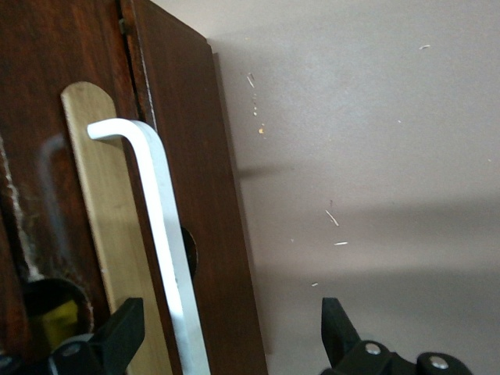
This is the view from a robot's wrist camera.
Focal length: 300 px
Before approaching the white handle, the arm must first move 37 mm to the left and 87 mm up.
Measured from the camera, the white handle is 132 mm away.
